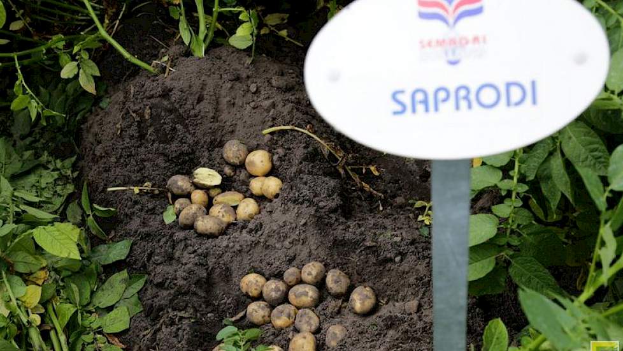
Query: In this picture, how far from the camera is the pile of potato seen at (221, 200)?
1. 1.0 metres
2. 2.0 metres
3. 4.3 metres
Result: 2
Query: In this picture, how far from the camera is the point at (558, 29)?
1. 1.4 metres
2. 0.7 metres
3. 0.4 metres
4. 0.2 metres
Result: 1
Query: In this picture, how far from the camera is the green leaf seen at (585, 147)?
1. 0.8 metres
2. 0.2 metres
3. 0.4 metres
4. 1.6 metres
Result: 4
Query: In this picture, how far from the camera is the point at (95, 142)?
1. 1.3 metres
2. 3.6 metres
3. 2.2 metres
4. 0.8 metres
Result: 3
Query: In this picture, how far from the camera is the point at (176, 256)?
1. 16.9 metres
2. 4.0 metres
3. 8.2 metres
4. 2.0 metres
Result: 4
